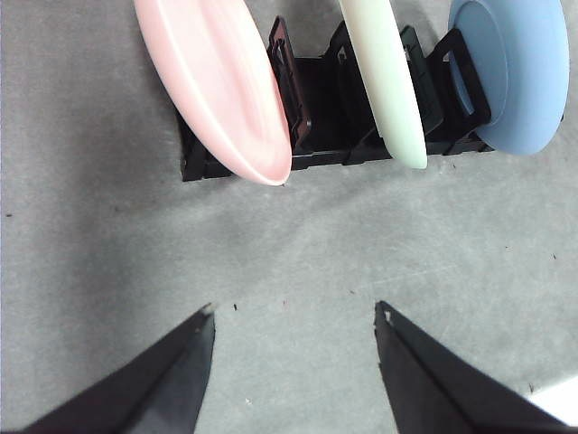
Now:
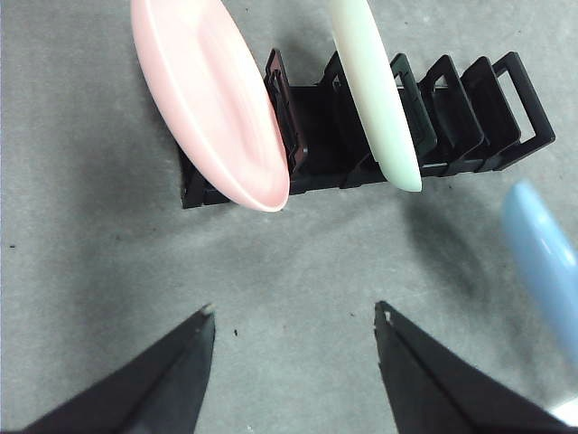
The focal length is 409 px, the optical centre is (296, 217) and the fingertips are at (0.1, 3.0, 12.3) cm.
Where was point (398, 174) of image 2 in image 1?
[403, 150]
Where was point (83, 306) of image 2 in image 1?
[81, 276]
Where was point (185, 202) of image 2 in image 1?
[185, 174]
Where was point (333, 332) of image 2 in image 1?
[333, 308]
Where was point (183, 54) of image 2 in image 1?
[184, 19]
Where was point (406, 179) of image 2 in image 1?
[411, 155]
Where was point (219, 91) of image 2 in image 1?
[220, 60]
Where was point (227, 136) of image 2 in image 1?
[228, 107]
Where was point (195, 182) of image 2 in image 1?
[195, 154]
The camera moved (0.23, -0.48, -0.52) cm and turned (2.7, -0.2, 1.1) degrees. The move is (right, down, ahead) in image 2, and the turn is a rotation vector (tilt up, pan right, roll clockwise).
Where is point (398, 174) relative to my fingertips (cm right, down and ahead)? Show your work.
Match in image 1: (403, 150)
Lens distortion: small
Corrected for the turn = (403, 150) rotated by (-2.7, 0.2, -1.1) degrees = (403, 168)
Parallax in y = 168 - 174 = -6 px, too small to triangulate
Depth by eye ≈ 33.4 cm
Right of the camera = (x - centre x) · depth / focal length = (398 - 296) · 33.4 / 409 = 8.3 cm
Down from the camera = (y - centre y) · depth / focal length = (174 - 217) · 33.4 / 409 = -3.5 cm
From the fingertips = (right, down, depth) - fingertips = (8.3, -3.5, 33.4) - (0.1, 3.0, 12.3) = (8.2, -6.5, 21.1) cm
Would closing now pinch that exact spot? no
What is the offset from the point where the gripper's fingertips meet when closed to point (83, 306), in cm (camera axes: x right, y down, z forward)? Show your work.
Match in image 1: (81, 276)
Lens distortion: small
Corrected for the turn = (81, 276) rotated by (-2.7, 0.2, -1.1) degrees = (82, 300)
Parallax in y = 300 - 306 = -6 px, too small to triangulate
Depth by eye ≈ 31.1 cm
Right of the camera ≈ -16.0 cm
Down from the camera ≈ 6.7 cm
From the fingertips = (right, down, depth) - fingertips = (-16.0, 6.7, 31.1) - (0.1, 3.0, 12.3) = (-16.1, 3.7, 18.8) cm
Would closing now pinch that exact spot? no
